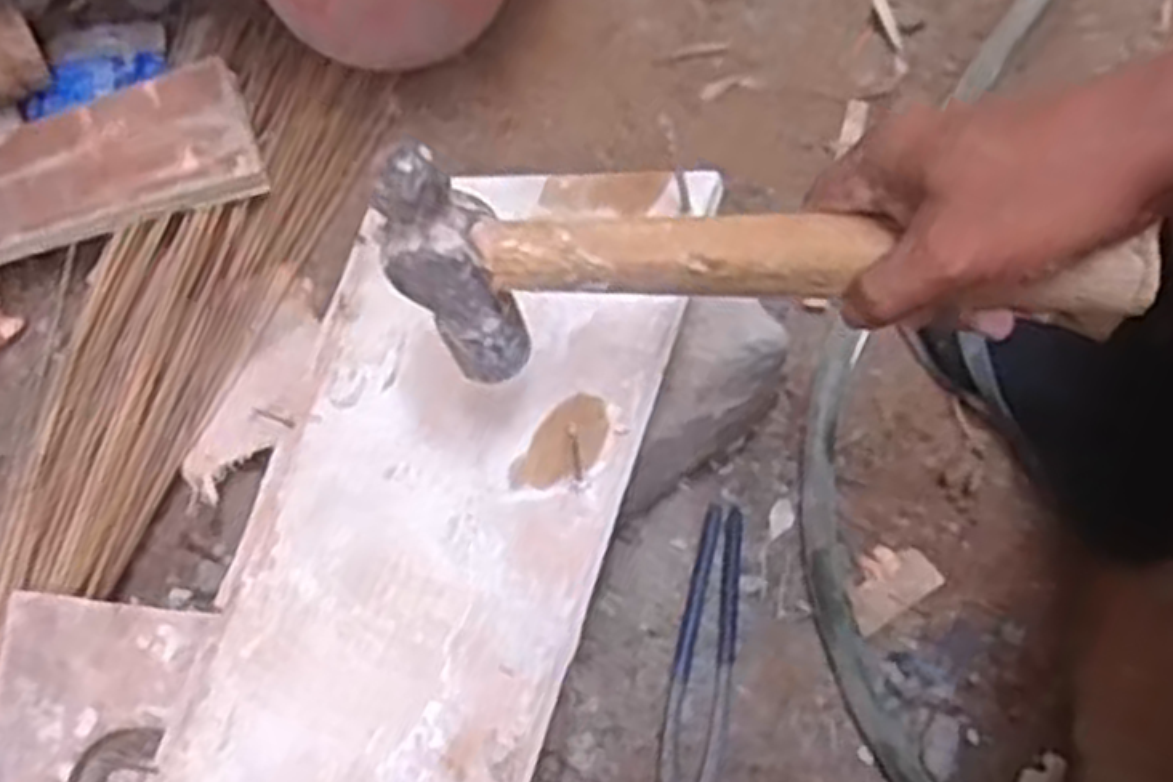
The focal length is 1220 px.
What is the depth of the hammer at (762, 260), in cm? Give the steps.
Edge pixels: (369, 202), (1156, 298)
Real span parallel to the image plane ~ 30.0 cm
Span in pixels = sqrt((1156 - 369)**2 + (298 - 202)**2) = 793 px
Distance = focal length * real span / span in pixels = 1220 * 30.0 / 793 = 46.2 cm
